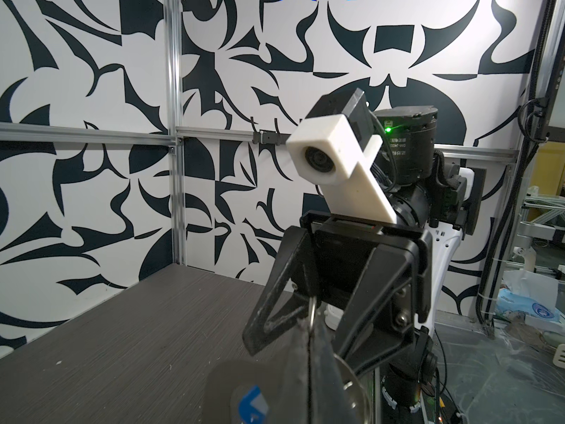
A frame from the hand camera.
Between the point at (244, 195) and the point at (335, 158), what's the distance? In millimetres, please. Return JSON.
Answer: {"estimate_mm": 734}
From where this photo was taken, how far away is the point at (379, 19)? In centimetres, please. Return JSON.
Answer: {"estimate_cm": 58.4}
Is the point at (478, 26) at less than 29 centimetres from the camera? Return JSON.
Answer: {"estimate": false}
